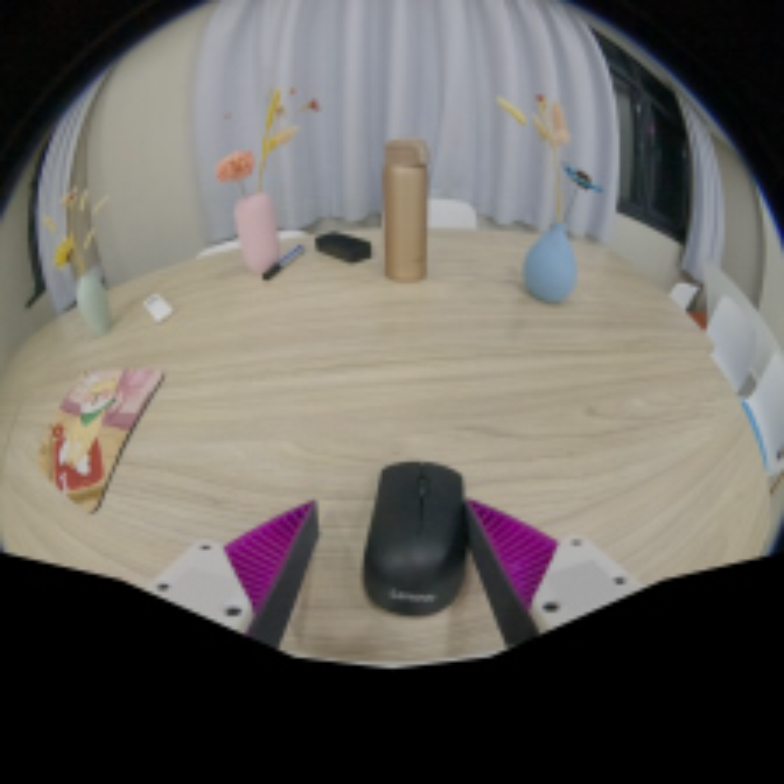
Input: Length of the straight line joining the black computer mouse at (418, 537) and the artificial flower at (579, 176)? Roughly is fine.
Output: 17 in
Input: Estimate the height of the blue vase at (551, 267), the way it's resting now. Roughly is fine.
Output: 4 in
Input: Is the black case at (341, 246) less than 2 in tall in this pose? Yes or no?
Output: yes
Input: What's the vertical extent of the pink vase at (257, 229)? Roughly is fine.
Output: 6 in
